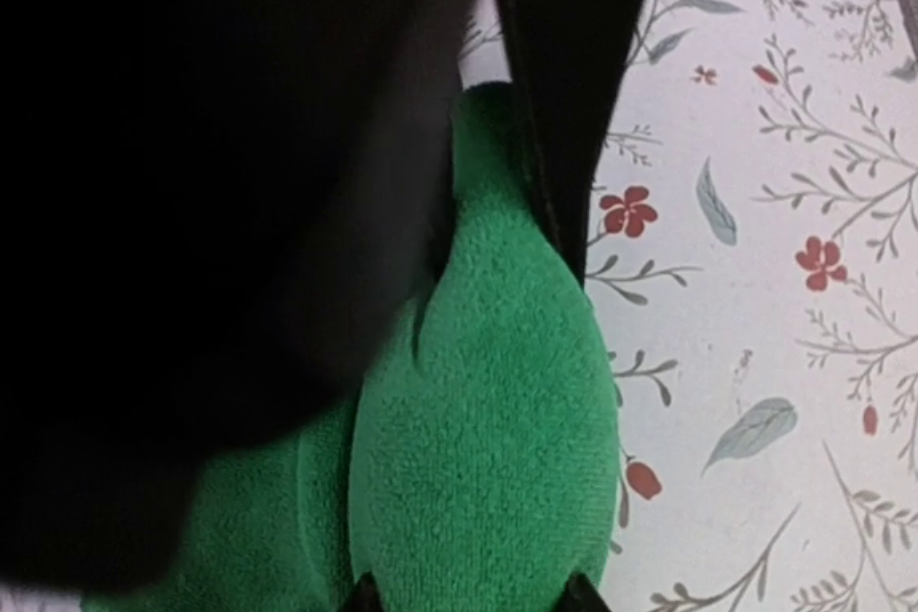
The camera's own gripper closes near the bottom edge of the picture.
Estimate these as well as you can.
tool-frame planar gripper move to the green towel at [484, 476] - 2 millimeters right; 30 millimeters up
